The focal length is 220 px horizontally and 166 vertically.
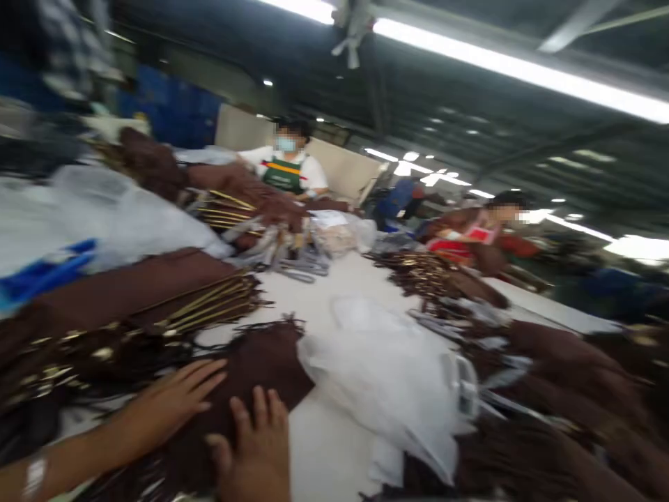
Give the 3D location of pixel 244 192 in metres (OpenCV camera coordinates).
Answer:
(-0.324, -0.278, 0.761)

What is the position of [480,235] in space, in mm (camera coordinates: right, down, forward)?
(1017, -148, 1603)

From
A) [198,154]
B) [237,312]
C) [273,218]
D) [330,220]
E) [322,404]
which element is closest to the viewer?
[322,404]

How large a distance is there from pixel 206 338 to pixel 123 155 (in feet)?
2.94

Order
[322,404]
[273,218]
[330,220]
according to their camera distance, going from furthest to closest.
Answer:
[330,220]
[273,218]
[322,404]

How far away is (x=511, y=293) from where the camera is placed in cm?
143.1

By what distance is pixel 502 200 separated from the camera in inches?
63.86

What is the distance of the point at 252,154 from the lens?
1554mm

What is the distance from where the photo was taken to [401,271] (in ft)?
3.61

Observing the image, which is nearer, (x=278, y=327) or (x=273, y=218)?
(x=278, y=327)

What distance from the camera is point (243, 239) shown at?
0.71 meters

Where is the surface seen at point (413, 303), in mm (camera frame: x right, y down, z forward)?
(319, 284, 914)

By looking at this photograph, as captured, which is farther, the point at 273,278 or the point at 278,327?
the point at 273,278

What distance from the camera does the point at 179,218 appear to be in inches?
21.89

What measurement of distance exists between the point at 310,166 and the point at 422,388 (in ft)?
5.65

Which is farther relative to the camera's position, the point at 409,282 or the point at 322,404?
the point at 409,282

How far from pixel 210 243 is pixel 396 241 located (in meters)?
1.03

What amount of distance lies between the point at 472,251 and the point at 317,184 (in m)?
1.34

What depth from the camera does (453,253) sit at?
1686 millimetres

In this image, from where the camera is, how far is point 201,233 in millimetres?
634

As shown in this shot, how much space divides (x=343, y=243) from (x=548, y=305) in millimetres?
1500

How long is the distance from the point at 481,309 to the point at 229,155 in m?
1.79

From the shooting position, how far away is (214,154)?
4.331ft
